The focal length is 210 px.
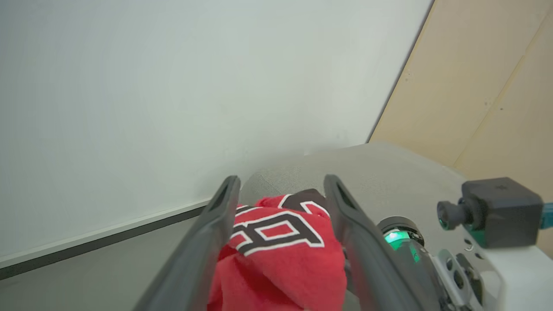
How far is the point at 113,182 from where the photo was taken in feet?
1.785

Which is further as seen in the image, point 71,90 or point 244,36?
point 244,36

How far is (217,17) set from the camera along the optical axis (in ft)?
1.757

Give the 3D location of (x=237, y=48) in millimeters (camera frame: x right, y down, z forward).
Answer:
(-119, -346, 615)

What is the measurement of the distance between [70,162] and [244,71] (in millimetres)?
513

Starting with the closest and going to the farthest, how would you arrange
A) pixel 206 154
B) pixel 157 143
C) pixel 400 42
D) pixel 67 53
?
pixel 67 53 < pixel 157 143 < pixel 206 154 < pixel 400 42

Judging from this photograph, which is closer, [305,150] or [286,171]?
[286,171]

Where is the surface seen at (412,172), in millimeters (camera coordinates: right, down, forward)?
(522, 25, 803)

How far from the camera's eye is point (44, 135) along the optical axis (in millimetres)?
404

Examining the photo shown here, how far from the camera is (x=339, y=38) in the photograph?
90.1 centimetres

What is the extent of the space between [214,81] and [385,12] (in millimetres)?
804

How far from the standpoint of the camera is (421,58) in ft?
3.073

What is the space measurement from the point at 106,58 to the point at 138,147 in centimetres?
21.8

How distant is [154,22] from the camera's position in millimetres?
450

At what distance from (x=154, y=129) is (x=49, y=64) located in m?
0.236

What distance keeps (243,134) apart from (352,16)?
707 mm

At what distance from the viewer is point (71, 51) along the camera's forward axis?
0.378m

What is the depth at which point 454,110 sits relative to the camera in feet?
2.976

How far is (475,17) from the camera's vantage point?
31.44 inches

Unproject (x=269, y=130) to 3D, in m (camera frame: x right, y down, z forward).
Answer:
(-0.034, -0.145, 0.877)

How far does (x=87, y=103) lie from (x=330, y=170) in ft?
2.161

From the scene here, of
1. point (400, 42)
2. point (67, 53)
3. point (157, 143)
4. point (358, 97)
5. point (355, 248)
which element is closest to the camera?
point (355, 248)

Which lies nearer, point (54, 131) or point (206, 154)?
point (54, 131)
